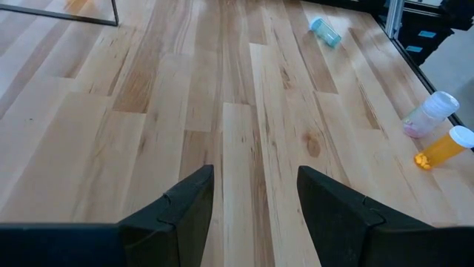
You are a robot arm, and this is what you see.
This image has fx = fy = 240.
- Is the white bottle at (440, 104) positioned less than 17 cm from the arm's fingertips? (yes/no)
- No
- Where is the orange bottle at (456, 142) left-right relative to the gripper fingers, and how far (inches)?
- Right by 9.0 in
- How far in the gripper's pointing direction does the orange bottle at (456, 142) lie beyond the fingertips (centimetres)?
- 14.7 cm
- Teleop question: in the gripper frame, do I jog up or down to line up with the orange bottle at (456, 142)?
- Down
